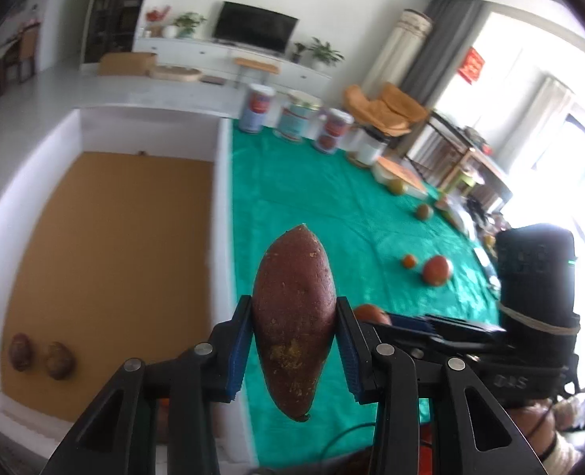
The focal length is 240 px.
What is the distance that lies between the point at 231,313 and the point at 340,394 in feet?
0.627

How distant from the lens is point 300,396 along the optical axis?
0.093 meters

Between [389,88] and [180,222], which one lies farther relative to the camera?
[389,88]

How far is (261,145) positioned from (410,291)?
0.458 metres

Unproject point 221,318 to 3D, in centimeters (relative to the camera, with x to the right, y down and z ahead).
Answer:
(-5.5, 6.2, 17.7)

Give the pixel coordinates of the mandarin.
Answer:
(369, 314)

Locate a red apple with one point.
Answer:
(435, 269)

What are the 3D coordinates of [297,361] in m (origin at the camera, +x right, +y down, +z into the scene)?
(0.002, 0.053, 0.094)

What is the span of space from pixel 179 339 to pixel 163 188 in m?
0.244

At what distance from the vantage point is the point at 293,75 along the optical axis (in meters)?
2.337

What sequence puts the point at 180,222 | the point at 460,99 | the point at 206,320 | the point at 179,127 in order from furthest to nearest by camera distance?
the point at 460,99
the point at 179,127
the point at 180,222
the point at 206,320

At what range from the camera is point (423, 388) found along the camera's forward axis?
0.204 feet

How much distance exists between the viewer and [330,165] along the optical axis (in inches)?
24.10

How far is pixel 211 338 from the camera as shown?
85 mm

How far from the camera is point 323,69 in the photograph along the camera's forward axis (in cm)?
238.3

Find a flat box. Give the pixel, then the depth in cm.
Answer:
[400,171], 72.5 cm

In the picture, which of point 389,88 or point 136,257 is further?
point 389,88

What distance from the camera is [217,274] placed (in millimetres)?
200

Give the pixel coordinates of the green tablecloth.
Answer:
(315, 198)

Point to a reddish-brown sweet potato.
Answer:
(293, 317)

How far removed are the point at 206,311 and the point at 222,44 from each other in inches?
112.27

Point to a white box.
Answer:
(221,223)

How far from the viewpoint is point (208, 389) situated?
0.063 m
